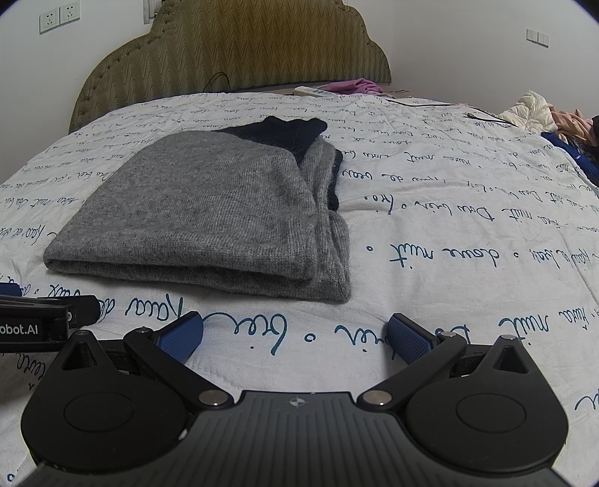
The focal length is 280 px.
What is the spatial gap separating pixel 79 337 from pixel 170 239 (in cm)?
7.7

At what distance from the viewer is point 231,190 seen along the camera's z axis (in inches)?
6.96

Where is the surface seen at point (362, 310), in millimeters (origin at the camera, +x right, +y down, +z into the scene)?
(35, 32, 144)

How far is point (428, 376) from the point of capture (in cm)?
6.2

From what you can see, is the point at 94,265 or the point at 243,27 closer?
the point at 94,265

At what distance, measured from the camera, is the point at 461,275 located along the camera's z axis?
0.158 metres

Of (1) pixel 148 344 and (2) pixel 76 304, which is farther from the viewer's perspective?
(2) pixel 76 304

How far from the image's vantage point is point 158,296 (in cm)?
14.8

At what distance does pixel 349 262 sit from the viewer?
17.3 cm

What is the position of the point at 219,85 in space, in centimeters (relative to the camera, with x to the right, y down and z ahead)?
(-34.5, -73.0, 104.1)

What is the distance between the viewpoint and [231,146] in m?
0.243

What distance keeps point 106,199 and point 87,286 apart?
7.7 centimetres

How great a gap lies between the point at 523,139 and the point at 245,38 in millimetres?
1170

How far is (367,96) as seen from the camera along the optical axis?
2.117 ft

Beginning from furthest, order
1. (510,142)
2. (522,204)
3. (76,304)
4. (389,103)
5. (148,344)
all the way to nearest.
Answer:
(389,103), (510,142), (522,204), (76,304), (148,344)

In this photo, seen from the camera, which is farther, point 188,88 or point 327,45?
point 327,45

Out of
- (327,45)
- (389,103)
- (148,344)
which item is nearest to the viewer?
(148,344)

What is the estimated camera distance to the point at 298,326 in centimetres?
13.7

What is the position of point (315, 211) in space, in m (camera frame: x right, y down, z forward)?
(0.011, -0.024, 0.166)

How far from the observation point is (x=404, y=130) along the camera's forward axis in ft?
1.426

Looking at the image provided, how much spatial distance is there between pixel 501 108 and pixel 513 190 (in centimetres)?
178.3

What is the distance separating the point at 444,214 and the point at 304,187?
12.8 centimetres

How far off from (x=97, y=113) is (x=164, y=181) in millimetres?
942
